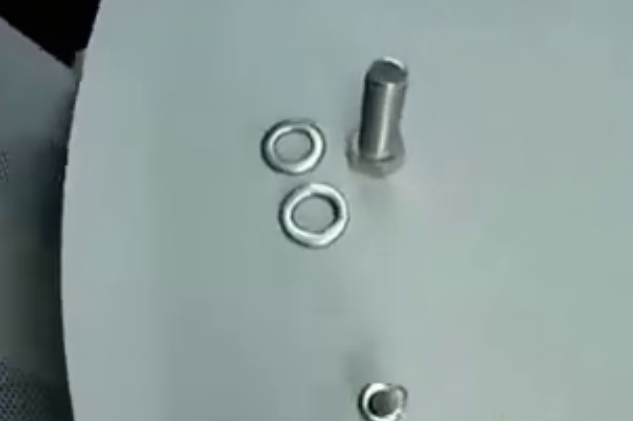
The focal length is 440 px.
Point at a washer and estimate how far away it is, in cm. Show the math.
Position in the image: (294, 143)
Edges: (260, 148), (325, 148)
Apparent size = 325 − 260 = 65 px
Physical size ≈ 3.9 cm
Distance = focal length × physical size ÷ apparent size = 440 × 3.9 ÷ 65 = 26.4 cm
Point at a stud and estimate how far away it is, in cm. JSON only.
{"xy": [382, 114], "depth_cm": 20.7}
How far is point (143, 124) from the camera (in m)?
0.25
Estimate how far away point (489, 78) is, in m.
0.29
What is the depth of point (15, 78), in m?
0.21
